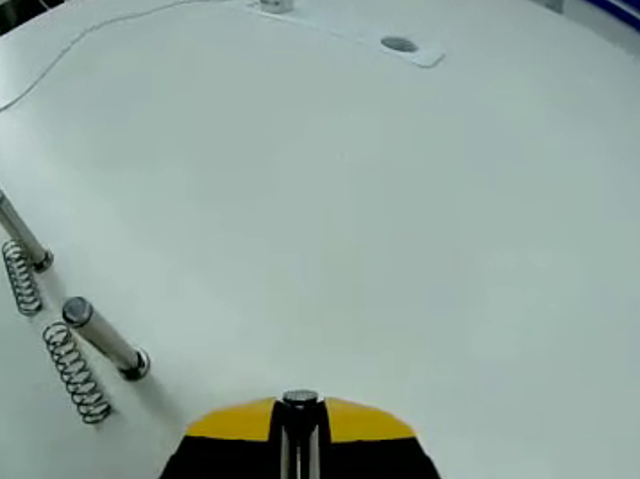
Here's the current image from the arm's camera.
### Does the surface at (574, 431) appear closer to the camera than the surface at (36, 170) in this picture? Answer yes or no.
yes

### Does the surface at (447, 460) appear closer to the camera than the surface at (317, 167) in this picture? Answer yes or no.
yes

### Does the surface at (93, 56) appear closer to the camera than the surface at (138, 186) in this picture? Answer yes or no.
no

